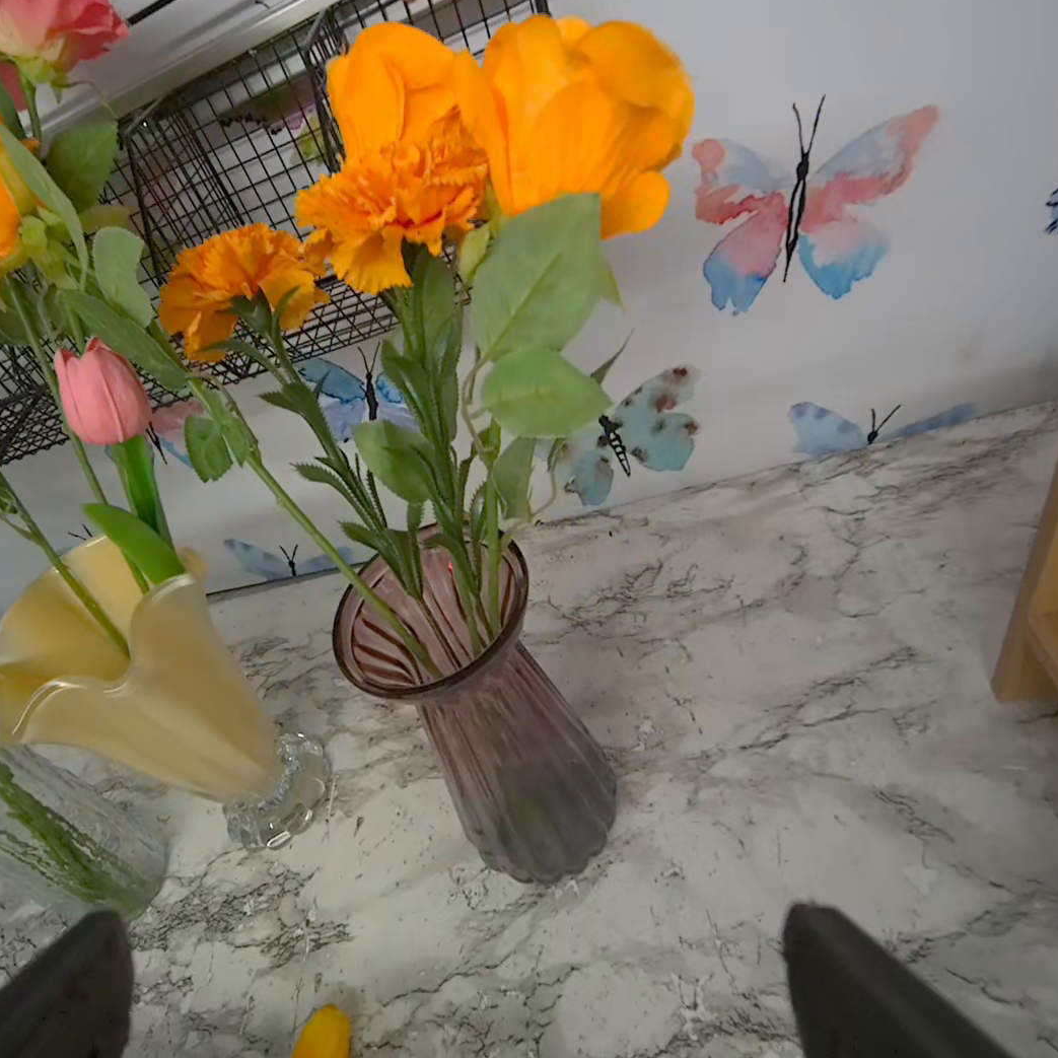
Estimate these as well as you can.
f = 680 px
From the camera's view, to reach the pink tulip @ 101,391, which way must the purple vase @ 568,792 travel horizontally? left
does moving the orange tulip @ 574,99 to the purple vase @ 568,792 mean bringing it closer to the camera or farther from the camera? farther
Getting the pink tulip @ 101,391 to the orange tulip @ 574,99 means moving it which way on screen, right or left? right
